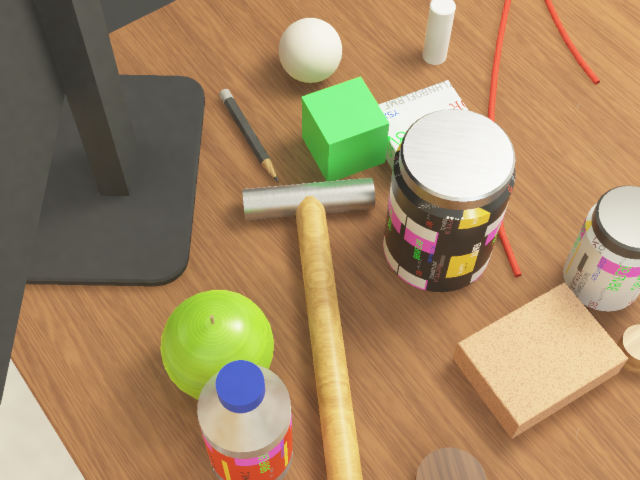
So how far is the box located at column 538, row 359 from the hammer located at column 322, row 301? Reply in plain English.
Estimated: 16.9 centimeters.
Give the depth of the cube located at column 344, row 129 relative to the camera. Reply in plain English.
Estimated at 76.4 centimeters.
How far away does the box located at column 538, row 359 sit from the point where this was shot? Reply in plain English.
Estimated at 68.6 centimeters.
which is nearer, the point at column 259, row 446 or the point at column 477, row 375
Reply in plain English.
The point at column 259, row 446 is in front.
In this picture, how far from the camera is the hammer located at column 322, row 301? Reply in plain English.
Its depth is about 71.4 centimeters.
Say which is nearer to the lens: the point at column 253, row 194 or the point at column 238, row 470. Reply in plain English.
Pretty sure it's the point at column 238, row 470.
